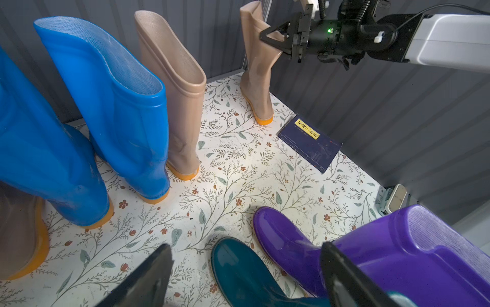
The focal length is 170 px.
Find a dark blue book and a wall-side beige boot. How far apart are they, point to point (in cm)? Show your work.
Dark blue book: at (312, 144), depth ≈ 57.2 cm
Wall-side beige boot: at (167, 59), depth ≈ 21.3 cm
Difference across the image ≈ 33.1 cm
Depth difference = 57.2 - 21.3 = 35.9 cm
Distance = √(difference across the image² + depth difference²) = √(33.1² + 35.9²) = 48.8 cm
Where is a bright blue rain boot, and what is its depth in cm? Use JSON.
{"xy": [118, 93], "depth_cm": 17.0}
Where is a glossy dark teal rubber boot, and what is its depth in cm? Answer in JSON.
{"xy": [249, 287], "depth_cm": 27.1}
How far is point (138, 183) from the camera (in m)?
0.307
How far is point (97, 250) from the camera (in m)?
0.299
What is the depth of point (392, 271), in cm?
18.4
